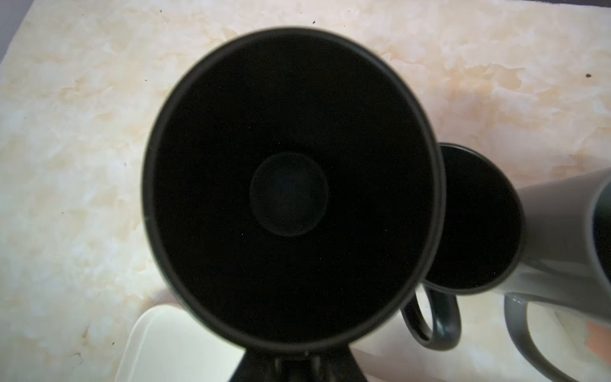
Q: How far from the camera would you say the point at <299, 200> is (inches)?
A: 6.2 inches
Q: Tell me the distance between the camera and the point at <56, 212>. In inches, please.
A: 10.1 inches
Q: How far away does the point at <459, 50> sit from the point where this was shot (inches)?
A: 9.8 inches
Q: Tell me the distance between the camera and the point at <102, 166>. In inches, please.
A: 10.4 inches
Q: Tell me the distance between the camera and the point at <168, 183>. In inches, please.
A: 2.6 inches
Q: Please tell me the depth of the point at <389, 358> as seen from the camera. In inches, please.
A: 7.6 inches
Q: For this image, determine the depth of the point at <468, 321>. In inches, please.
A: 7.6 inches
